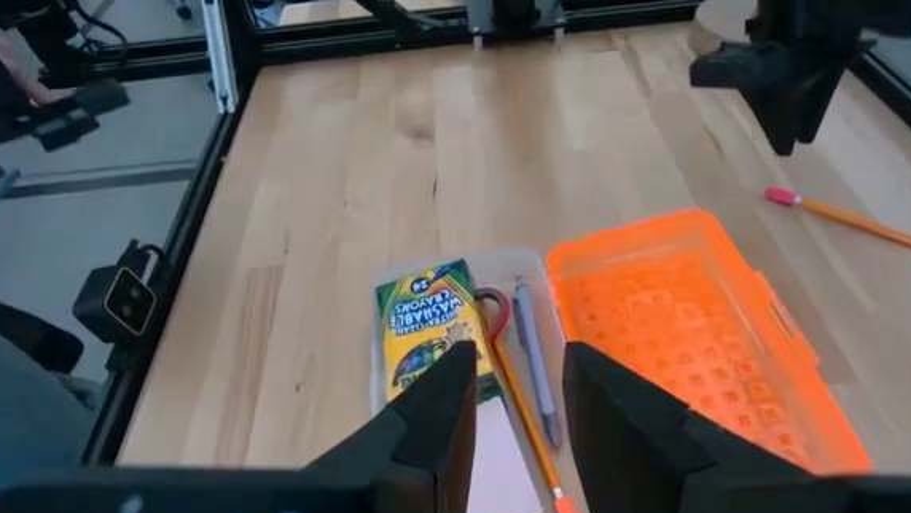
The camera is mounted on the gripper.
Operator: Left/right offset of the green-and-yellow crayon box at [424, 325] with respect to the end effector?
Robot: Left by 43 mm.
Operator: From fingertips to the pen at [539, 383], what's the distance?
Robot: 258 mm.
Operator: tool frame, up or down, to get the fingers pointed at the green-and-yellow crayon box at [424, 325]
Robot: Down.
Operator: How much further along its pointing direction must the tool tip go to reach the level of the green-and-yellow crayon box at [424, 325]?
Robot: 227 mm.
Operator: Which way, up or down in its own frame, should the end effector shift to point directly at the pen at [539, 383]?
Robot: Down.
